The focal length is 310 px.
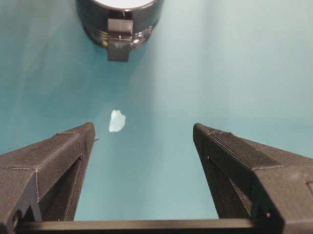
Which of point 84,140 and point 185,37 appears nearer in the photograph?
point 84,140

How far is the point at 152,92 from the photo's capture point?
268mm

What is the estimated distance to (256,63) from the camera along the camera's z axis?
0.952ft

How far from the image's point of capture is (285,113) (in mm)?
279

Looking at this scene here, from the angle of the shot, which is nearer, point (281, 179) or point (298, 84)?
point (281, 179)

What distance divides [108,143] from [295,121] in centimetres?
16.7

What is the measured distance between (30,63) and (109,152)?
101 mm

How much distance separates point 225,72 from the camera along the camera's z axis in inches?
11.14

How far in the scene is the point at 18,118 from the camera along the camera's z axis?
0.808 ft

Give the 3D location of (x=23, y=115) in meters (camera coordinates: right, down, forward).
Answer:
(-0.102, 0.000, 0.248)

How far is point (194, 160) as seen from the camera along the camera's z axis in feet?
0.839

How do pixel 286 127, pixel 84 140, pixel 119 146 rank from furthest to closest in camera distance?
1. pixel 286 127
2. pixel 119 146
3. pixel 84 140

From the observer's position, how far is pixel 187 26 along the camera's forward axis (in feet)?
0.957

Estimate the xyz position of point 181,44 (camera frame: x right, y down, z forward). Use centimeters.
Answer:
(2.8, -6.4, 28.5)

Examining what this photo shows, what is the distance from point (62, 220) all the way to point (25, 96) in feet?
0.529

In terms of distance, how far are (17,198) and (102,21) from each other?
0.573 feet

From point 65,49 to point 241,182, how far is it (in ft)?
0.691

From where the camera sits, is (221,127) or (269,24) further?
(269,24)

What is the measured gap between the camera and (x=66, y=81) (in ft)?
0.855

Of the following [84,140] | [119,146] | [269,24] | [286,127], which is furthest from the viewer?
[269,24]

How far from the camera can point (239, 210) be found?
12.5 centimetres

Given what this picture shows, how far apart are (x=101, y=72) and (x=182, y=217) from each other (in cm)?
13.8

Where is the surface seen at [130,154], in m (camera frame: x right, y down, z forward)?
(-0.017, 0.031, 0.250)
